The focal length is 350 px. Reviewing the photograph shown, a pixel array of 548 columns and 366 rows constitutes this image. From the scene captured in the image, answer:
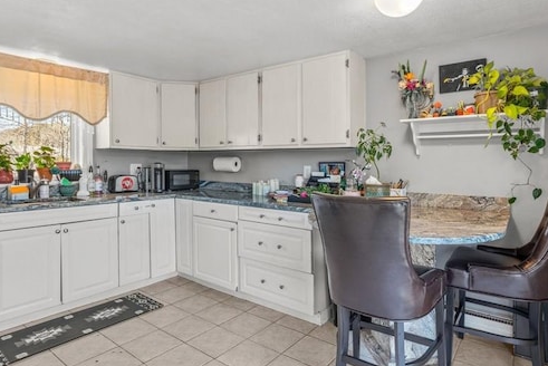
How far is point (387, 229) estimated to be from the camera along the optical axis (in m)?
1.45

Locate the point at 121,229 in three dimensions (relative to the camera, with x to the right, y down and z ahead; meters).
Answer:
(-1.38, 0.42, 3.23)

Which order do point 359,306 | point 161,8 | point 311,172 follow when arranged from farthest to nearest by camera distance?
point 311,172 > point 161,8 > point 359,306

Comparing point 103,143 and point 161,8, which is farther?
point 103,143

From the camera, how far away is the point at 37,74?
3.12 metres

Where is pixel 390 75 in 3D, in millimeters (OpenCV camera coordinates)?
(962, -889, 2908)

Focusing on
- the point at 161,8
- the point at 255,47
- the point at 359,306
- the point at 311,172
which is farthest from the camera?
the point at 311,172

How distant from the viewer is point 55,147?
3.51 metres

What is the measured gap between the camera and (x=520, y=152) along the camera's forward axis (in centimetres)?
234

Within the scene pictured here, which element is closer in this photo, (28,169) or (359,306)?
(359,306)

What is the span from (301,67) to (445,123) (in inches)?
50.4

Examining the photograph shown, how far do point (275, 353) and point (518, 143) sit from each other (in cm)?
210

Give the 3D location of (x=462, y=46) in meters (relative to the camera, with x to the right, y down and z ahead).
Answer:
(1.39, -1.00, 2.58)

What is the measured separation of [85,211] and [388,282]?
2548 mm

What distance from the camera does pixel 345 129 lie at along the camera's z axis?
2846 mm

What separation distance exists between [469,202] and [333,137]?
1126mm

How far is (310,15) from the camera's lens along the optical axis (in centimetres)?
219

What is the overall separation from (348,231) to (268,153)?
7.47 ft

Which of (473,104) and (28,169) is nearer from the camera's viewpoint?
(473,104)

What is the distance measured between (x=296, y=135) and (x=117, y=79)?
1.88 m

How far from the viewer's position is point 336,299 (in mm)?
1691

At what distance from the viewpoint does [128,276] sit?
328 cm

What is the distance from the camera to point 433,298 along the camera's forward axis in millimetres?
1637
